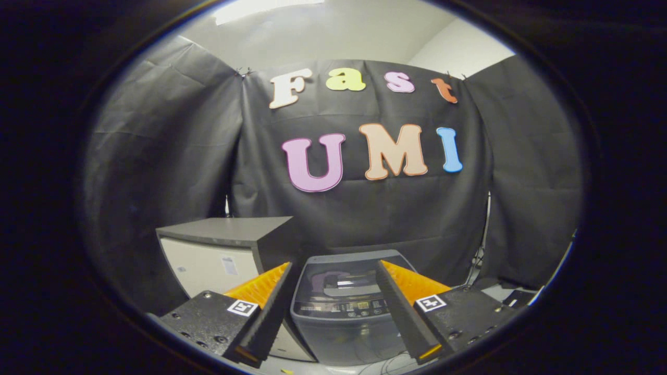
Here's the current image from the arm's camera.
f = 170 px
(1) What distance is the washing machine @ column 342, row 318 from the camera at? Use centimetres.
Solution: 28.1 centimetres
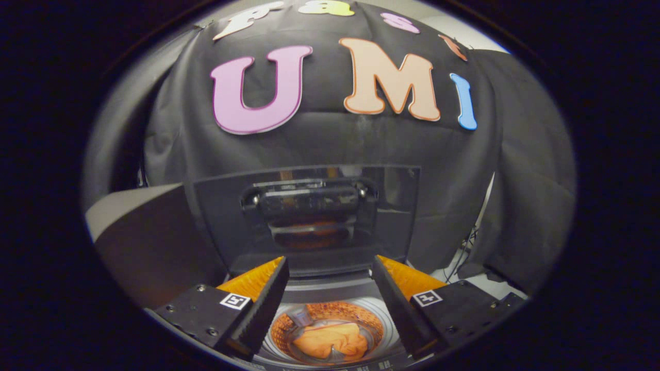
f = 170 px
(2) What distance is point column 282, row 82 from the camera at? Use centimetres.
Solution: 31.9 centimetres
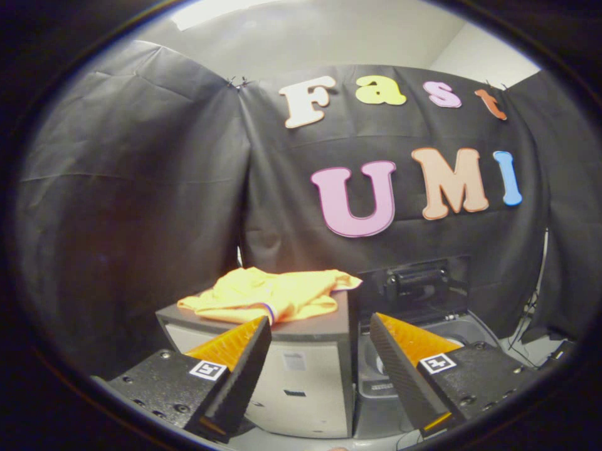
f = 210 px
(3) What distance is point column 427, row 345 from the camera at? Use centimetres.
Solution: 7.7 centimetres
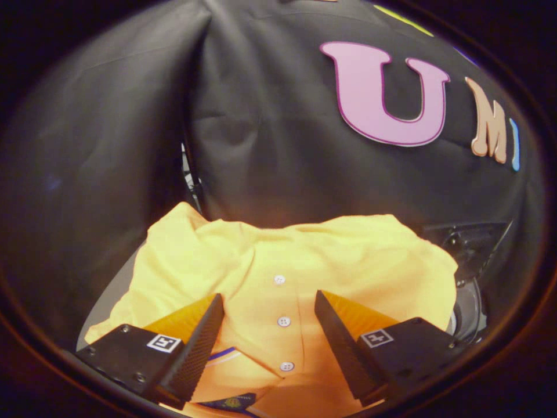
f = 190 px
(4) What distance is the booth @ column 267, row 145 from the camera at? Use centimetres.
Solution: 39.3 centimetres
